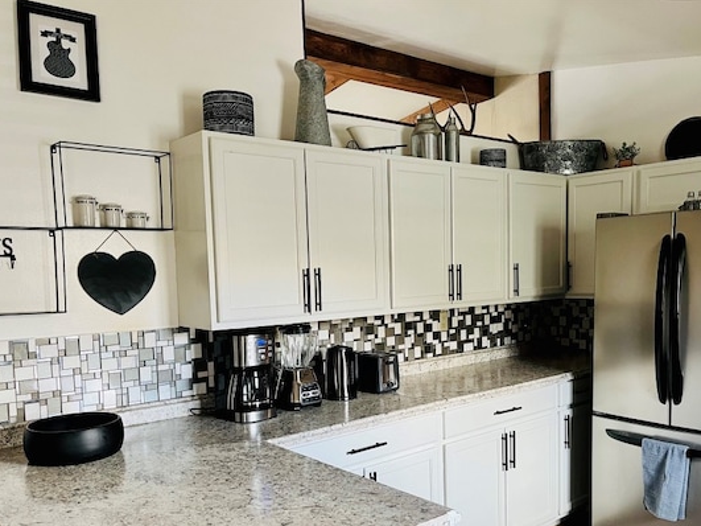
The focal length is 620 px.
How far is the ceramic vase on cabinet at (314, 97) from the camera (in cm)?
269.9
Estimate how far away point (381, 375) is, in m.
2.951
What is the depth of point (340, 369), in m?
2.800
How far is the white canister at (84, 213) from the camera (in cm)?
230.5
